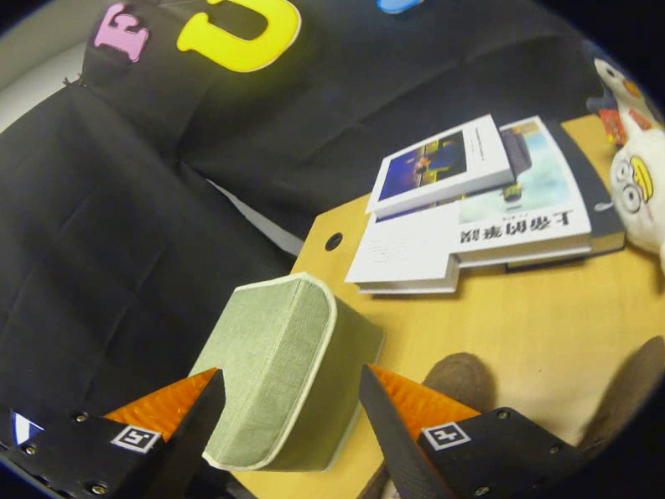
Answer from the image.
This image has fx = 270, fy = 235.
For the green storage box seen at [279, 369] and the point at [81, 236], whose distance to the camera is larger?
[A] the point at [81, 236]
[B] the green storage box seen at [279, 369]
A
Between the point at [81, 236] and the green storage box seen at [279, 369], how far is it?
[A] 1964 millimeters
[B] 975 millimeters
B
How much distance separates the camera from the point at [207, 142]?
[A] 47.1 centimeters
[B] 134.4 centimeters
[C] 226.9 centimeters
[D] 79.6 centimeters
D
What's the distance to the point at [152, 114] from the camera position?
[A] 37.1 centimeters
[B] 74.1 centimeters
B
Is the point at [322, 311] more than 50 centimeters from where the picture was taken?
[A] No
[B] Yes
A
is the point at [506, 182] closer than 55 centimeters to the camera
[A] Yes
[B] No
A
